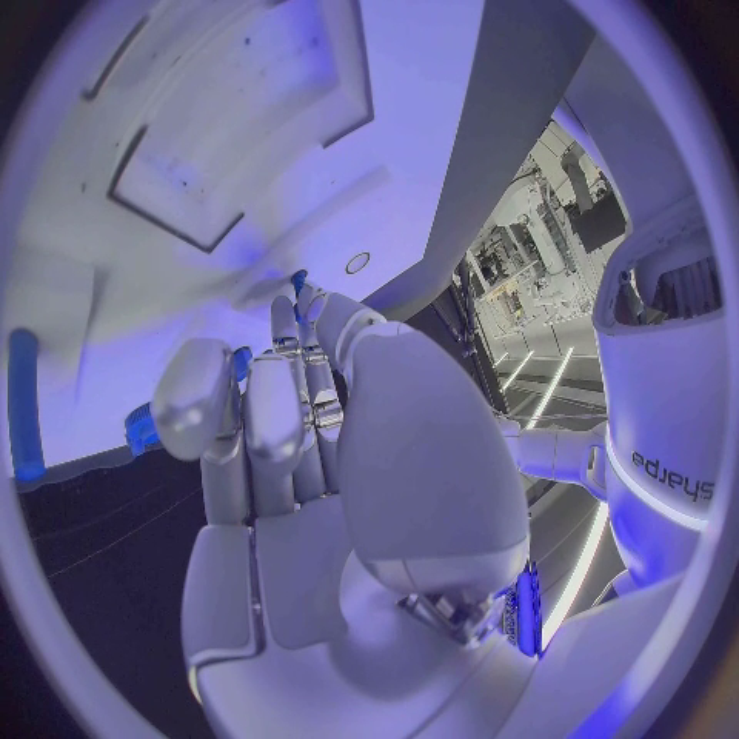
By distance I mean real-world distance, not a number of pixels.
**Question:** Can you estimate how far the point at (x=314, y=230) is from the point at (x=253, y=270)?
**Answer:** They're about 3.9 centimetres apart.

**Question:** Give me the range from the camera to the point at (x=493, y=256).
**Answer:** 282.2 centimetres from the camera.

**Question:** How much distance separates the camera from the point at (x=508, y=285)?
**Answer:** I'd estimate 246.8 centimetres.

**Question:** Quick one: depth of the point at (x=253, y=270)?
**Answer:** Roughly 10.1 centimetres from the viewpoint.

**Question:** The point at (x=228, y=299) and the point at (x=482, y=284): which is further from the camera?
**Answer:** The point at (x=482, y=284), by depth.

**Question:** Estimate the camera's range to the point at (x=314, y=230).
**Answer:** I'd estimate 10.2 centimetres.

